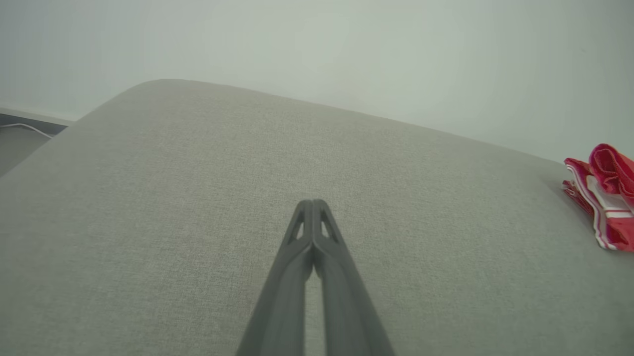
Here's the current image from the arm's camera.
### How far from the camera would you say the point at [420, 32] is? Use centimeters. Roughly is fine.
Approx. 54cm

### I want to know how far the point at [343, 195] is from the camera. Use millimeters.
Approx. 289mm

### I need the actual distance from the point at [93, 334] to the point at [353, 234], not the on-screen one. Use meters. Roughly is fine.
Approx. 0.22m

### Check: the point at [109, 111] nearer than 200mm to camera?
No

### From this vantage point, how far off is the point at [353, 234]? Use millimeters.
Approx. 252mm

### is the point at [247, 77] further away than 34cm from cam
Yes

